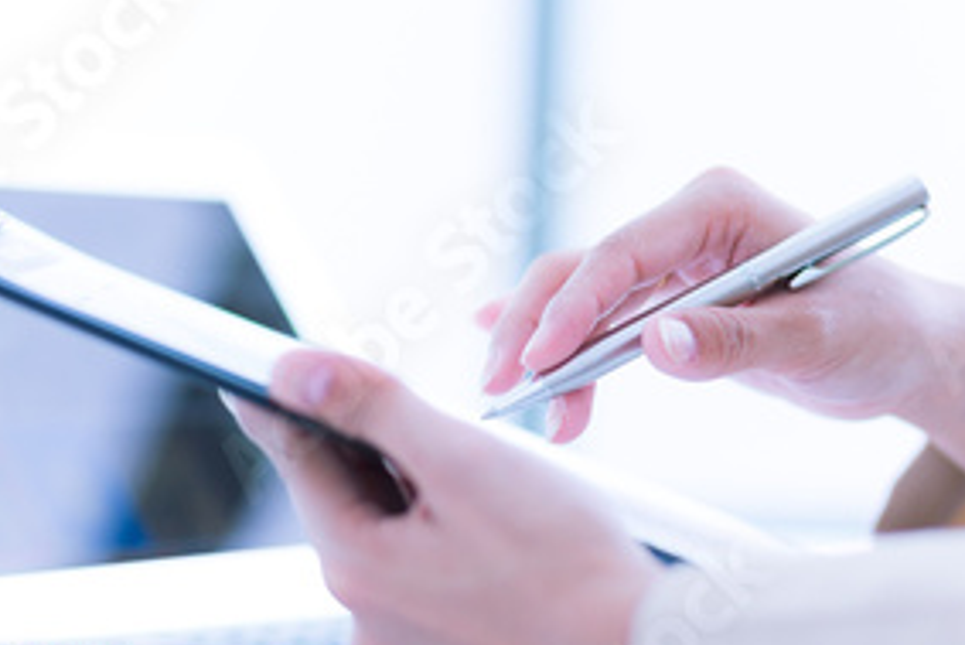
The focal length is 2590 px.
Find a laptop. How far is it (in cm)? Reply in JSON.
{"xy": [73, 448], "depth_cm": 84.8}
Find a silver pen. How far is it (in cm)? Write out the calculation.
Pixel: (741, 288)
Endpoints: (485, 414), (925, 196)
Size in pixels = √((925 - 485)² + (414 - 196)²) = 491 px
Actual size ≈ 15.4 cm
Depth = focal length × actual size / size in pixels = 2590 × 15.4 / 491 = 81.2 cm
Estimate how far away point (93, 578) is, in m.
0.81
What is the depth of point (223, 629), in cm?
84.6
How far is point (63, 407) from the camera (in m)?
0.86
